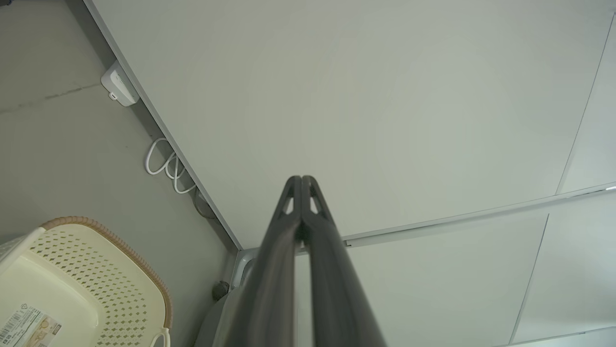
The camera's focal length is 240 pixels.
So how far away from us is the surface at (506, 214) in this picture in mm? Number only. Answer: 769
How far is the surface at (485, 261) from me, looking through this camera in mm? Number only. Answer: 903
Of the two, the surface at (61, 321) and the surface at (516, 77), which one is farther back? Answer: surface at (516, 77)
What's the distance to the surface at (199, 220) from the camera position in mm? Number only. Answer: 839
Please report the distance between the lens and the surface at (70, 186). Answer in mm. Number only. Answer: 463
Checking: how far is the surface at (70, 182) from my camera right now in mm? Number only. Answer: 464
Distance from the surface at (485, 261) to the surface at (61, 321) in mm? Number only. Answer: 1255
